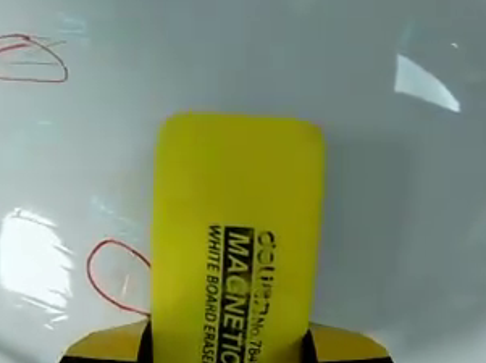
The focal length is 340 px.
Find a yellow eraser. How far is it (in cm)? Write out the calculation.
Position in the image: (238, 179)
Endpoints: (152, 273), (311, 282)
Apparent span = √((311 - 152)² + (282 - 273)²) = 159 px
Real span ≈ 4.3 cm
Depth = focal length · real span / apparent span = 340 · 4.3 / 159 = 9.2 cm
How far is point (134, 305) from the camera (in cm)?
12.0
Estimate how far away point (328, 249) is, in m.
0.12
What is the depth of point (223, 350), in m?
0.09
